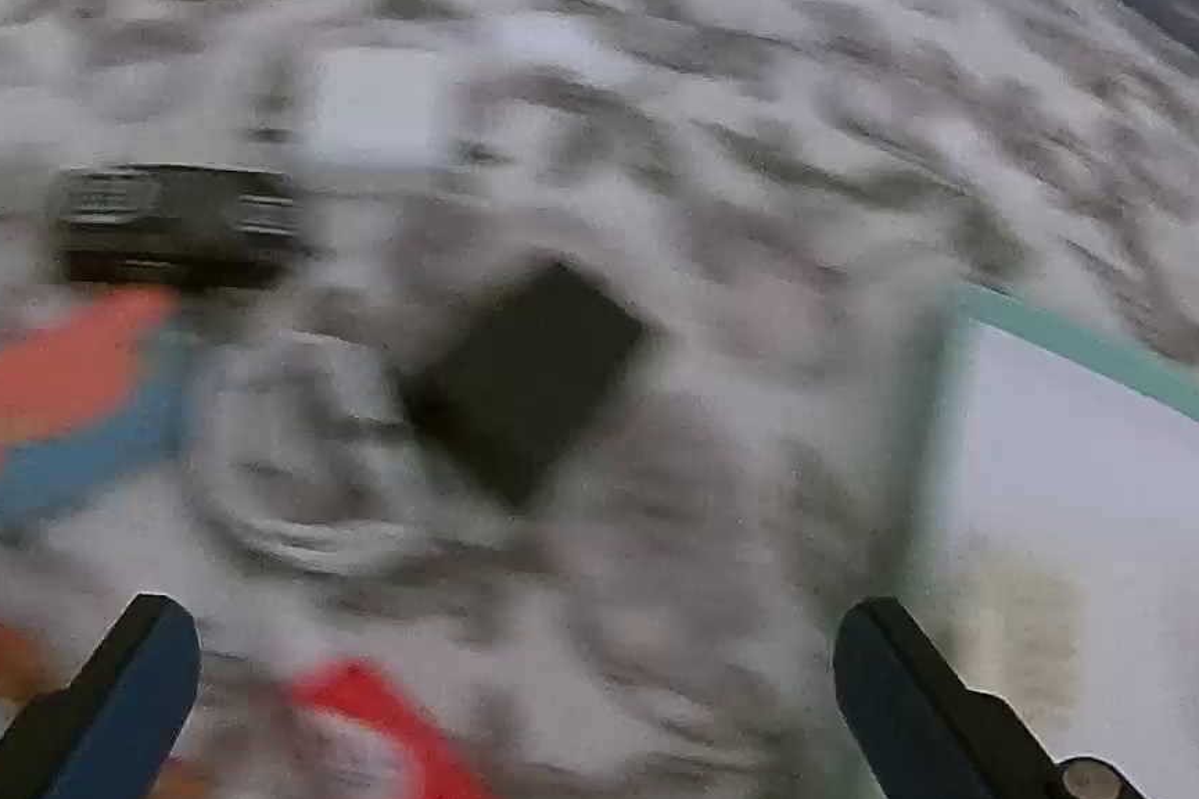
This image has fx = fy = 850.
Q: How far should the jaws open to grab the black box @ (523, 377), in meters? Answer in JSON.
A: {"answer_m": 0.039}
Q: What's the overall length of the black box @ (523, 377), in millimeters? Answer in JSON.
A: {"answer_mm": 56}
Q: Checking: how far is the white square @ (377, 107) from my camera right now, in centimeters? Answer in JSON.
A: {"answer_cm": 22.2}
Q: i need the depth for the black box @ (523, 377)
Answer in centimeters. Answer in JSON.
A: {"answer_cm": 19.2}
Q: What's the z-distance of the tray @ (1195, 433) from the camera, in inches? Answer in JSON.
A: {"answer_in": 8.6}
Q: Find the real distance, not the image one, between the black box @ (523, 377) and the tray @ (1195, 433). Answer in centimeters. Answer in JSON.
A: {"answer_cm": 23.0}
